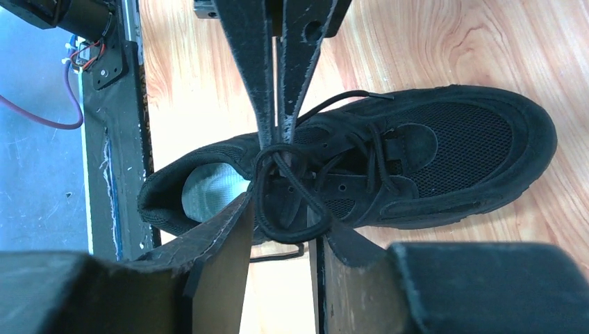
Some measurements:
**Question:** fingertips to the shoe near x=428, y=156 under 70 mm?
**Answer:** No

